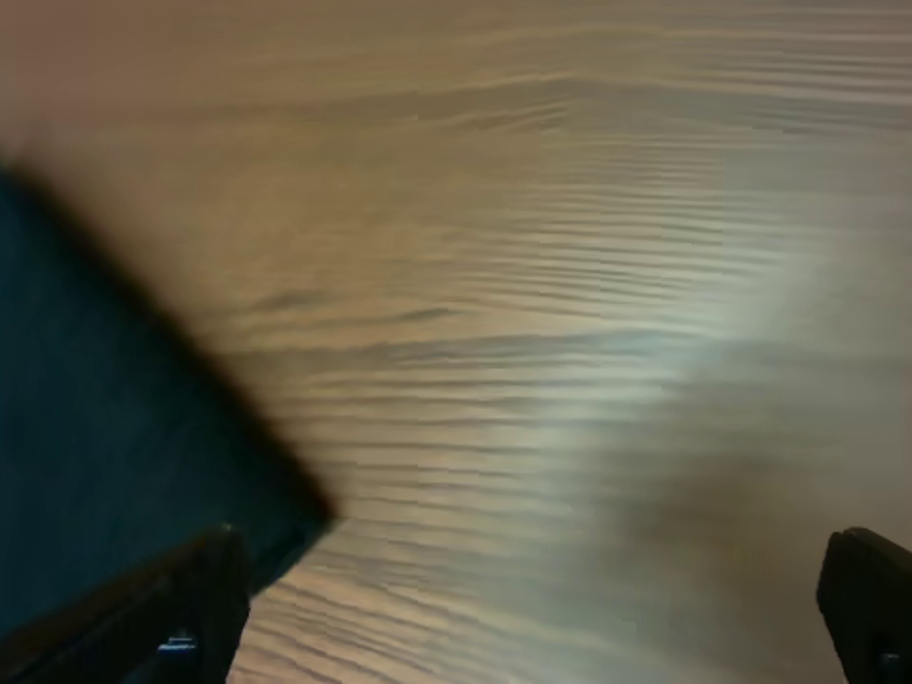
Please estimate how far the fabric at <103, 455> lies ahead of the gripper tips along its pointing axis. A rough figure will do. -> 6 inches.
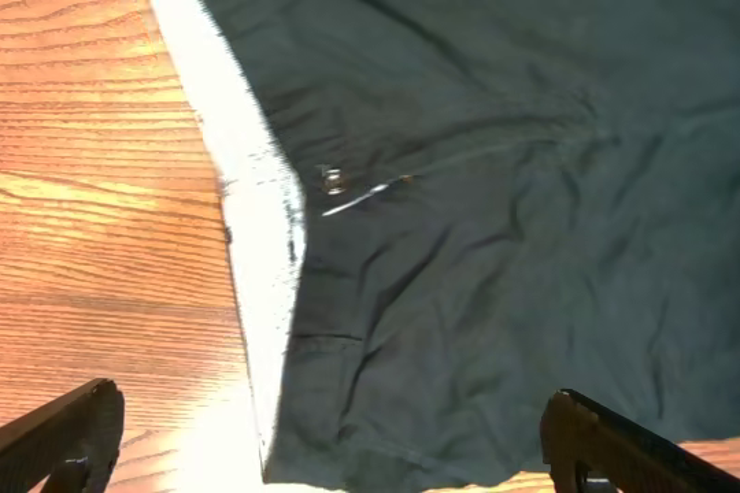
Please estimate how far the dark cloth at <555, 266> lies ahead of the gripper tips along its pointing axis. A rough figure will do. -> 9 inches.
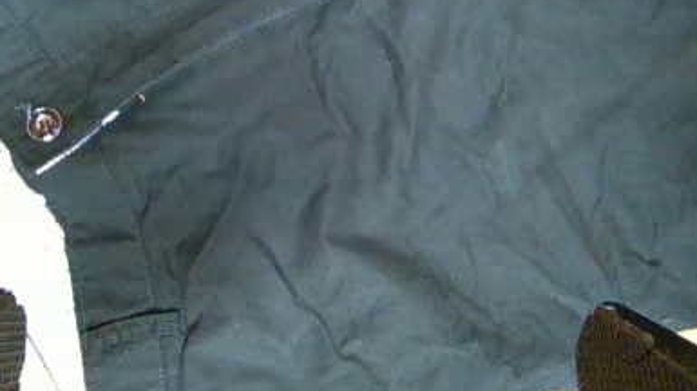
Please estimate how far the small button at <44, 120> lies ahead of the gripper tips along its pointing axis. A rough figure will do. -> 7 inches.
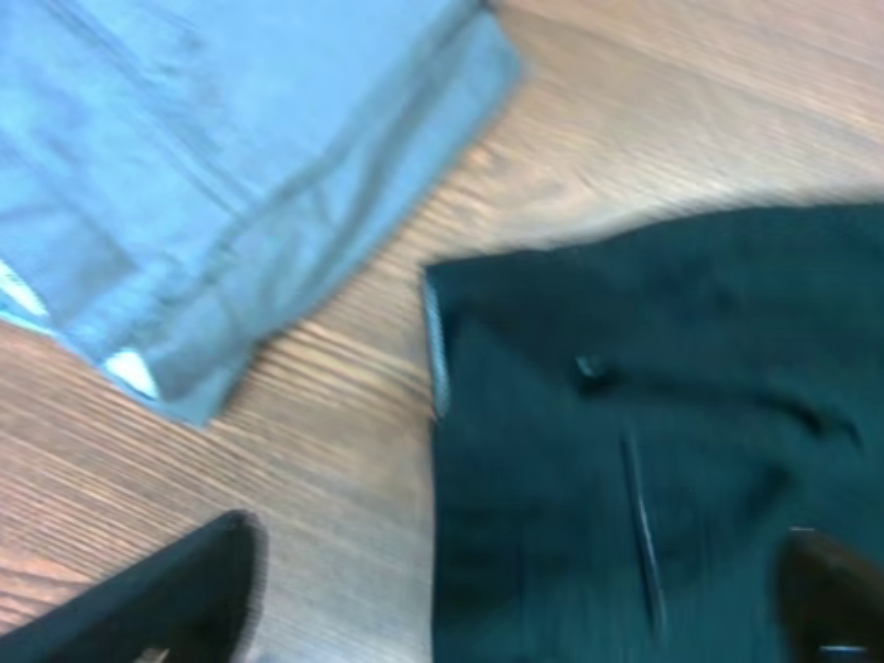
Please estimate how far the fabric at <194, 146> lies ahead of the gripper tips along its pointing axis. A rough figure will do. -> 8 inches.
